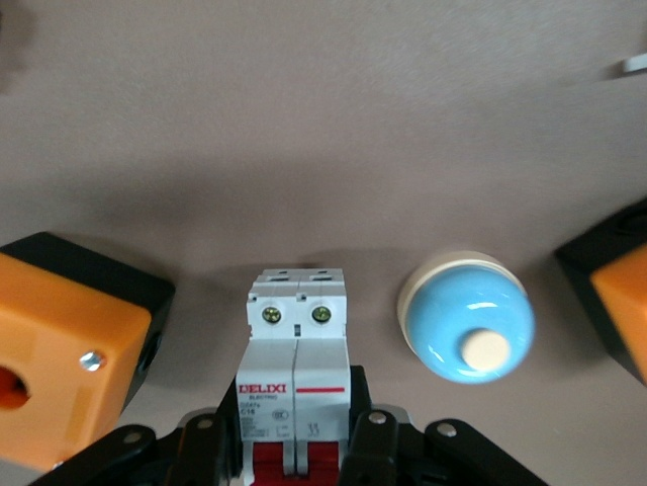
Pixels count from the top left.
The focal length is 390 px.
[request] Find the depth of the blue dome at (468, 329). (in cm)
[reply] 16.6cm
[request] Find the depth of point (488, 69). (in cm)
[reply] 17.0cm
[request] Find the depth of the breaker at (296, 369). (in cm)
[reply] 12.7cm
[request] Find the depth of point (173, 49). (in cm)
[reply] 17.0cm
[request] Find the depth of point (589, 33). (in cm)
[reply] 16.5cm
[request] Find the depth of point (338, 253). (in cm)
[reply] 19.6cm
